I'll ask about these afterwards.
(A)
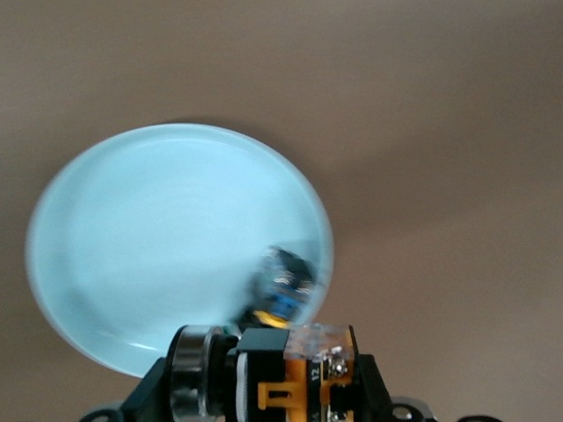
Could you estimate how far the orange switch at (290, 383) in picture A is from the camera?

Roughly 0.13m from the viewpoint.

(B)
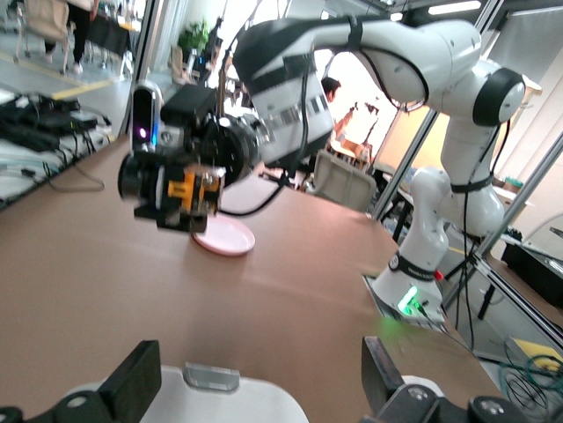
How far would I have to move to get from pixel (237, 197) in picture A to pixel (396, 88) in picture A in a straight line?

Around 0.13m.

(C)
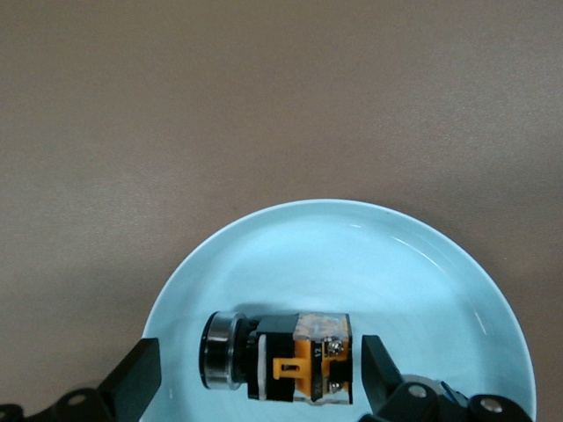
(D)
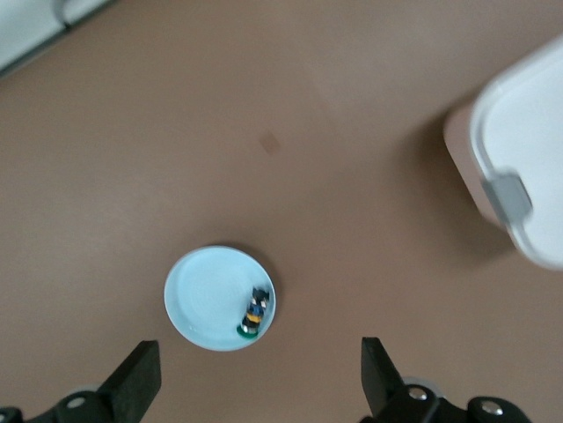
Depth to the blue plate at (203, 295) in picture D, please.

Depth: 0.58m.

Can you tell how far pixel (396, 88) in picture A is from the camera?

Maybe 0.26m.

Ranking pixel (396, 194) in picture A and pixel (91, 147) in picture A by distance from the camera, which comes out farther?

Pixel (396, 194) in picture A, it's more distant.

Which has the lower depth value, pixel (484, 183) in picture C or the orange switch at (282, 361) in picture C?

That's the orange switch at (282, 361) in picture C.

